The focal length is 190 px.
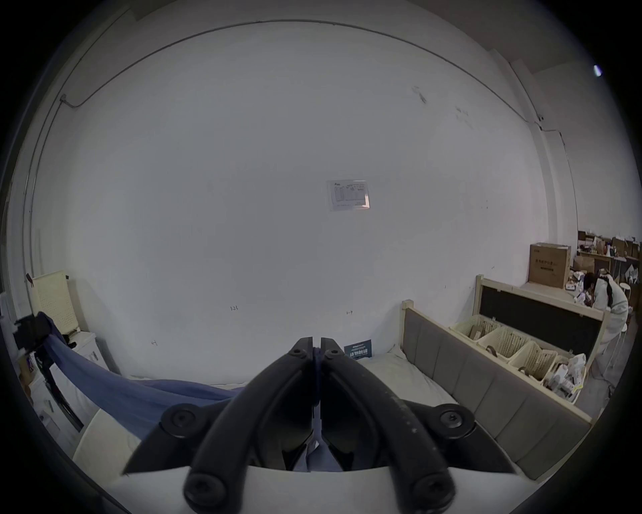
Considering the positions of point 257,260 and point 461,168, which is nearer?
point 257,260

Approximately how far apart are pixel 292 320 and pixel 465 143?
6.115 ft

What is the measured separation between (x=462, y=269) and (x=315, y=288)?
3.654 ft

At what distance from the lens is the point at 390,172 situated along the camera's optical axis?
3.200ft

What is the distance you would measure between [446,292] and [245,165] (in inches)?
58.73

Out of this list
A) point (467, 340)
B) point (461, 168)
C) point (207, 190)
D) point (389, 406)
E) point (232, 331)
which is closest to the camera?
point (389, 406)

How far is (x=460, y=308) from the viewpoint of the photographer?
121.6 cm

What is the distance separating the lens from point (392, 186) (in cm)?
98.8

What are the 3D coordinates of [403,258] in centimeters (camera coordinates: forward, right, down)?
(104.6, 48.0, 0.3)

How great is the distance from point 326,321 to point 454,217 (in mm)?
1110

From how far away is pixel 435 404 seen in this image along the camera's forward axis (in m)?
0.554

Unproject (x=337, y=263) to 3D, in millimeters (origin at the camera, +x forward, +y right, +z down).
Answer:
(971, 85, 32)

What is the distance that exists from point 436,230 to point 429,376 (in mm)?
872

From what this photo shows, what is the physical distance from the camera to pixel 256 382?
63 millimetres

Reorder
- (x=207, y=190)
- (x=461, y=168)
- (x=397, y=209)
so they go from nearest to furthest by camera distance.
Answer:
(x=207, y=190)
(x=397, y=209)
(x=461, y=168)

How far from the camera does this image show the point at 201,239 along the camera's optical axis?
82.1 centimetres

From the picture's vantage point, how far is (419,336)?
2.733 feet

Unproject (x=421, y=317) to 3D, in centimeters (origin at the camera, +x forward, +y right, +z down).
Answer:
(85.2, 50.9, 30.2)

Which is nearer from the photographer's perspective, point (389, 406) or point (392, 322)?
point (389, 406)

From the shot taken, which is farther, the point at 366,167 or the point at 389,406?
the point at 366,167

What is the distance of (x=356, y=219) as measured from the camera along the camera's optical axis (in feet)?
3.170

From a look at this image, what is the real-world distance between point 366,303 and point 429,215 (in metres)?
0.681

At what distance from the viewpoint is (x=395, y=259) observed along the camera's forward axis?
1036 mm
